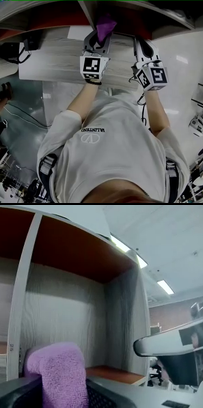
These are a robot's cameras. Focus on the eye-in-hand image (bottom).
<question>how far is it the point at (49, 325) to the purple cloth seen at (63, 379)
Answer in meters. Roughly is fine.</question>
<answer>roughly 0.17 m</answer>
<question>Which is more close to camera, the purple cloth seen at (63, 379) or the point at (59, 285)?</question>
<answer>the purple cloth seen at (63, 379)</answer>
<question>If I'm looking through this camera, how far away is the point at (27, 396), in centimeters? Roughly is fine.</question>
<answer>roughly 5 cm</answer>
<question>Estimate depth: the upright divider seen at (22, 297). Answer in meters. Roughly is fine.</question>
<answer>roughly 0.08 m</answer>
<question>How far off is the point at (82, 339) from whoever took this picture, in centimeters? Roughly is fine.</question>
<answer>roughly 27 cm</answer>
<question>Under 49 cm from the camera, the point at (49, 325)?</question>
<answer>yes</answer>
